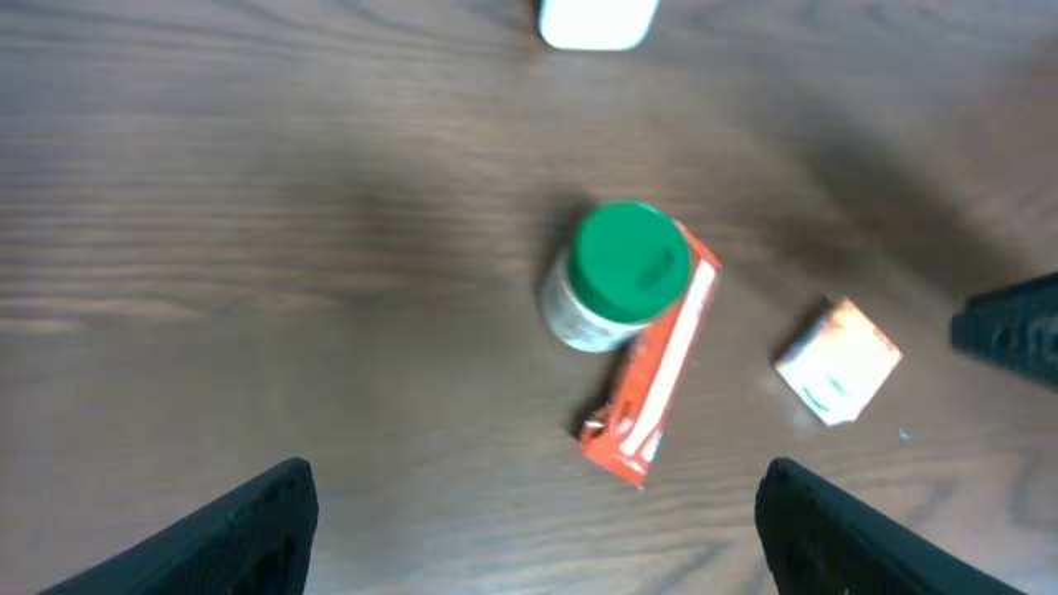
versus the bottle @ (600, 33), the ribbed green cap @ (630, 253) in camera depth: closer
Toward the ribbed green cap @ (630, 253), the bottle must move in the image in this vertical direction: down.
